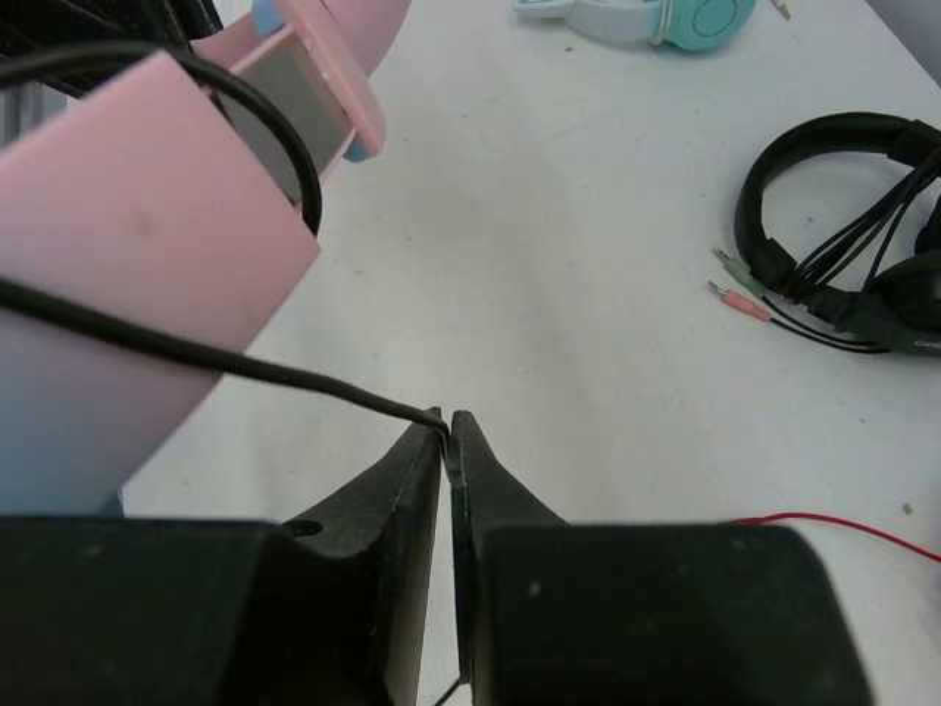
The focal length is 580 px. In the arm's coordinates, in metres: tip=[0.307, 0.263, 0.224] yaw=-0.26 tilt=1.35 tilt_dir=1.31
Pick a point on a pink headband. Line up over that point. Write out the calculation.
Pink headband: pixel (134, 243)
Going straight down, the gripper lands at: (462, 547)
Gap right in the picture ≈ -0.026 m
Gap up in the picture ≈ -0.016 m (as if seen from straight overhead; perspective puts the point's pixel above the landing spot)
Picture right, in the arm's axes = (cos(yaw), sin(yaw)) = (cos(-0.26), sin(-0.26)) = (0.966, -0.257)
Picture up, in the arm's axes = (-sin(yaw), cos(yaw)) = (0.257, 0.966)
Move = gap right × picture right + gap up × picture up = -0.026 × (0.966, -0.257) + (-0.016) × (0.257, 0.966) = (-0.029, -0.009) m
Goal = tip + move = (0.307, 0.263) + (-0.029, -0.009) = (0.278, 0.254) m
Length of the move = √((-0.029)² + (-0.009)²) = 0.030 m
Lined up already (within 0.02 m)? 0.030 ≥ 0.02, so no
